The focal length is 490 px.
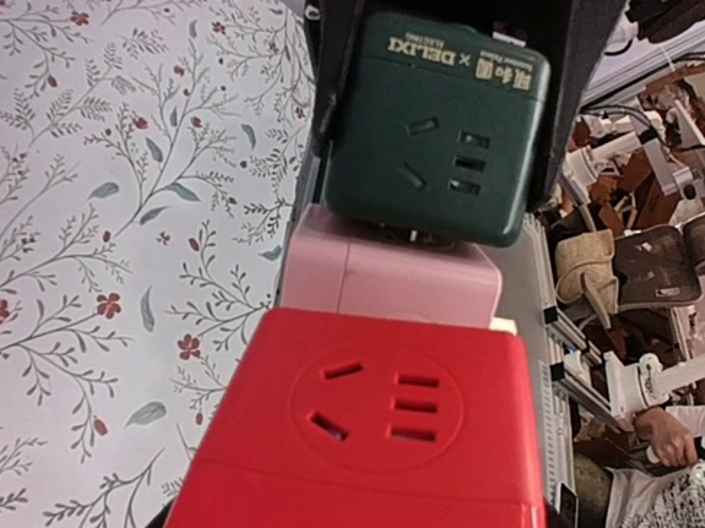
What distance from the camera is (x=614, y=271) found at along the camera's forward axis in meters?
1.800

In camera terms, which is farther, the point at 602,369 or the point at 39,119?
the point at 602,369

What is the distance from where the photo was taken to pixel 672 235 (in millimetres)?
1826

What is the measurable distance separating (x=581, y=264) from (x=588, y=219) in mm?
333

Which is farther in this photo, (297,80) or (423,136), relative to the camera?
(297,80)

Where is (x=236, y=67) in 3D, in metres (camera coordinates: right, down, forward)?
(-0.118, -0.200, 0.466)

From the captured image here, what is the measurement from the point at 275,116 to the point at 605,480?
0.961 m

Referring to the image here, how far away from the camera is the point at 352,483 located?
0.070 meters

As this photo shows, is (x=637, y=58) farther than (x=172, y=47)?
Yes

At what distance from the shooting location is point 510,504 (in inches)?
2.63

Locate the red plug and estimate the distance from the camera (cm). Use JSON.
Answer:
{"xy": [372, 459], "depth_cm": 7.4}

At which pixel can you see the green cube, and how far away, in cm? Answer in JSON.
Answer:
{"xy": [445, 125], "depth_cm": 12.3}

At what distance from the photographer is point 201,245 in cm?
36.3

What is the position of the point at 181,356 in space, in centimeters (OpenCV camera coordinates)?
(-11.5, 6.2, 31.6)

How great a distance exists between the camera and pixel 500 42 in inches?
4.72

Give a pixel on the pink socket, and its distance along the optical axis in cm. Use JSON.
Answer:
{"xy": [394, 285], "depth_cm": 12.8}

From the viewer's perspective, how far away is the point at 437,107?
0.122 m

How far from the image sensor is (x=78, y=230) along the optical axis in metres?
0.290

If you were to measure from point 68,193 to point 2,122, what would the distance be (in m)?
0.071

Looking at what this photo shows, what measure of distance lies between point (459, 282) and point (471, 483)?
0.216 ft
